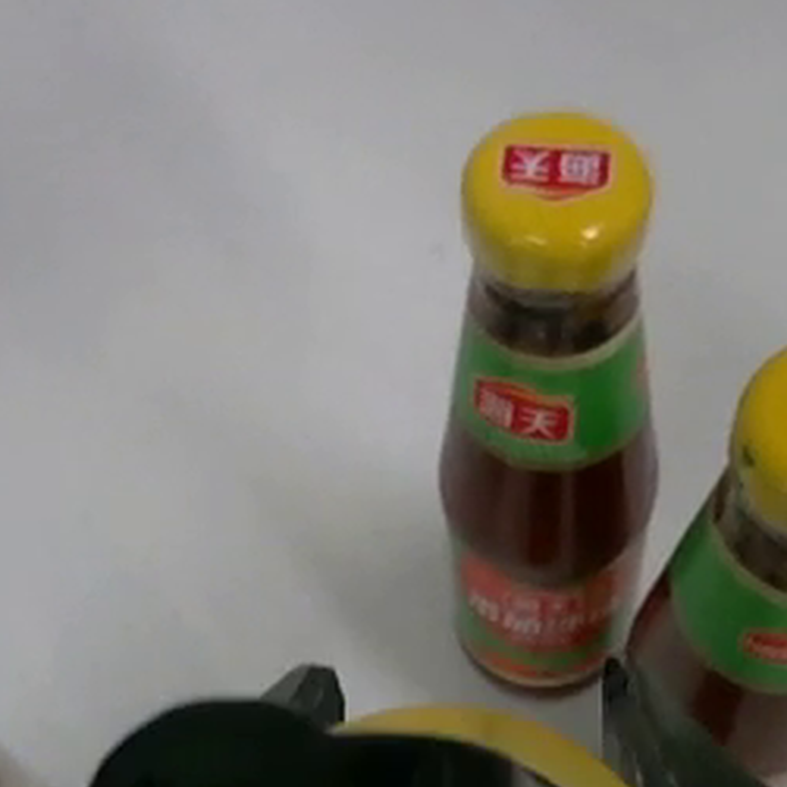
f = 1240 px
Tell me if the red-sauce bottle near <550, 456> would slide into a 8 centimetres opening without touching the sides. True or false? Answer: True.
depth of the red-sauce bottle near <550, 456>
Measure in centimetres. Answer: 25.3 centimetres.
